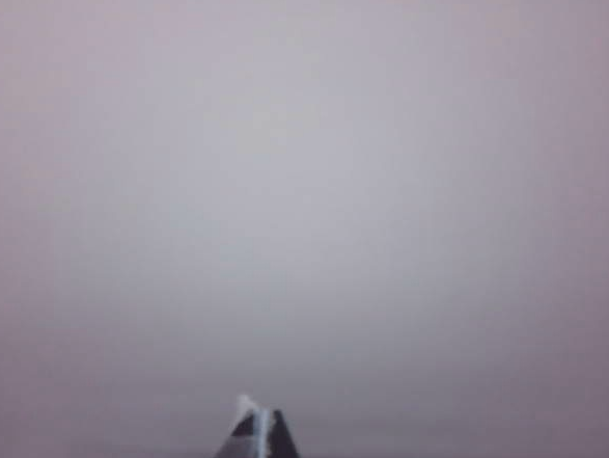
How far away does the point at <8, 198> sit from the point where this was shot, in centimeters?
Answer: That's 91.1 cm.
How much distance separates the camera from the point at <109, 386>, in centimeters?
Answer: Roughly 98.2 cm.
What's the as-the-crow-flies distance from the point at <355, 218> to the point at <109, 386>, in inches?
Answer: roughly 24.8 in
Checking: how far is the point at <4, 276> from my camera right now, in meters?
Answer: It's roughly 0.959 m from the lens.
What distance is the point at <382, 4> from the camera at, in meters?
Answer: Maybe 0.698 m.
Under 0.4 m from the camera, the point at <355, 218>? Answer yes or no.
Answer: No
